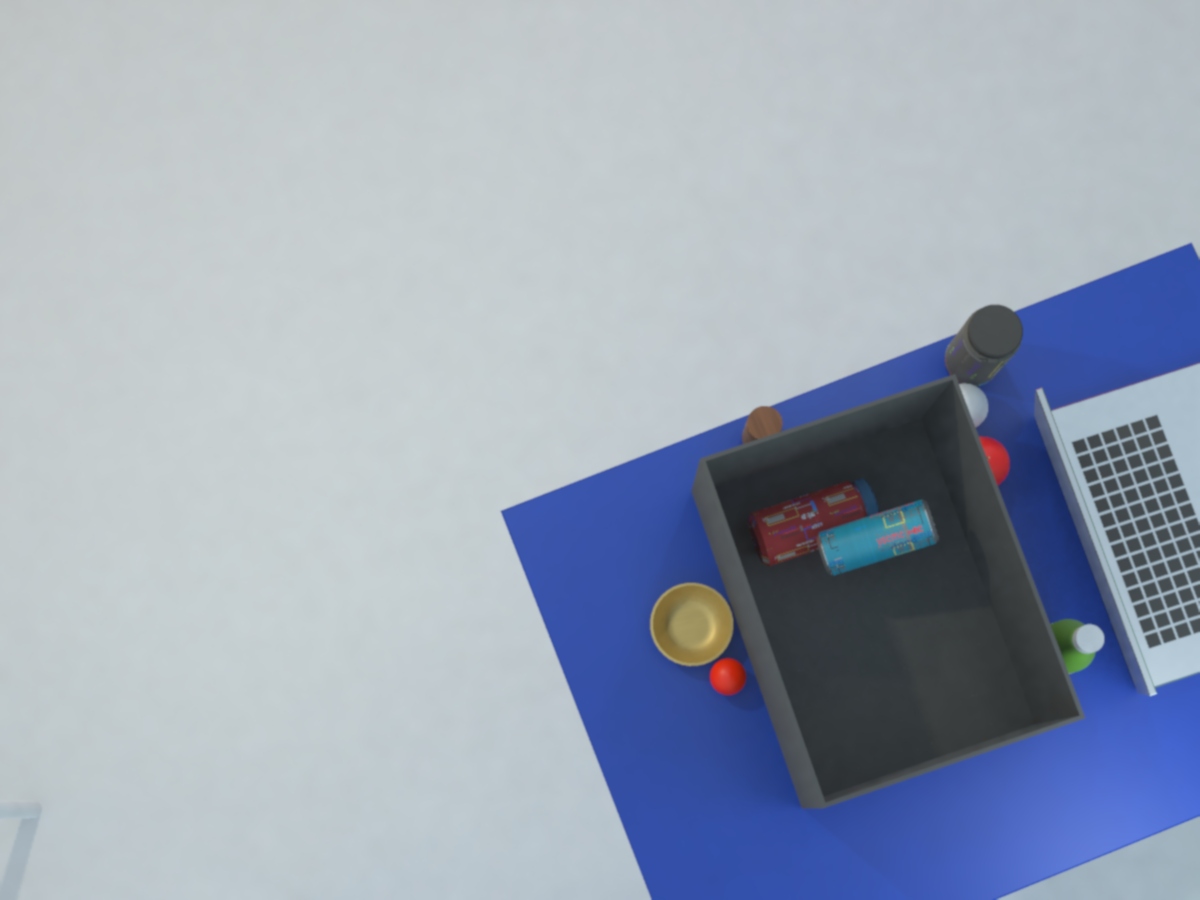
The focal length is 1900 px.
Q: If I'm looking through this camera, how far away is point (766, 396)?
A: approximately 3.22 m
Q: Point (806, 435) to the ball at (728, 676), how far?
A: approximately 0.30 m
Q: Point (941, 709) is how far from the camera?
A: approximately 2.26 m
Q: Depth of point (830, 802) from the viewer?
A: approximately 2.02 m
